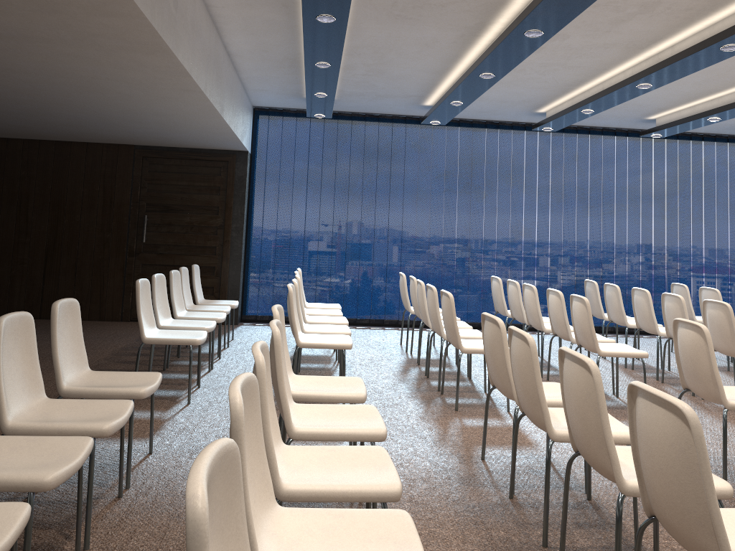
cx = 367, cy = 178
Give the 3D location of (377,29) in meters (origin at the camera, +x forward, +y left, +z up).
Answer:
(5.62, -0.09, 1.33)

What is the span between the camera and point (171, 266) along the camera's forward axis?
29.0ft

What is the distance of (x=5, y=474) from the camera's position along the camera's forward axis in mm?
2083

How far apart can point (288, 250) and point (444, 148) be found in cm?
279

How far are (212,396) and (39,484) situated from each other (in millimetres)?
3003

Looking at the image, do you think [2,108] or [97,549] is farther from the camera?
[2,108]

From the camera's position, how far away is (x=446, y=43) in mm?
5922

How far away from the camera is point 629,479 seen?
2.28 meters

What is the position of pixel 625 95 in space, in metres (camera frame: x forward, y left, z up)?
(6.67, -2.73, 0.88)

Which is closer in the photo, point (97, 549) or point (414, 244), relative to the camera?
point (97, 549)

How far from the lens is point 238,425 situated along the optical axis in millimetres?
1567

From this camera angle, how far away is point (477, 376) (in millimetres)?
6141

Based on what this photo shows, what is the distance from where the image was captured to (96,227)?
8723mm

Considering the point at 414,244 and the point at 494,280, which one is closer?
the point at 494,280

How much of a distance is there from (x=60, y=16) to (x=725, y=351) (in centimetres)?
563

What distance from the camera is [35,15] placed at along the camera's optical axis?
3.52 metres

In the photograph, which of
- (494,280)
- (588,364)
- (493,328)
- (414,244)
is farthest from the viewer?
(414,244)

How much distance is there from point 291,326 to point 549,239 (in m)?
5.80

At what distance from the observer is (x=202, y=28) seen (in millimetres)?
5073

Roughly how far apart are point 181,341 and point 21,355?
195 centimetres

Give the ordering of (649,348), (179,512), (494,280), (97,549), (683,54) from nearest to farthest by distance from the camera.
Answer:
(97,549) < (179,512) < (683,54) < (494,280) < (649,348)

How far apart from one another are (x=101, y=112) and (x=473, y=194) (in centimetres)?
534

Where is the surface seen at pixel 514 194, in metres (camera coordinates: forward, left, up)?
(9.52, -2.22, -0.25)
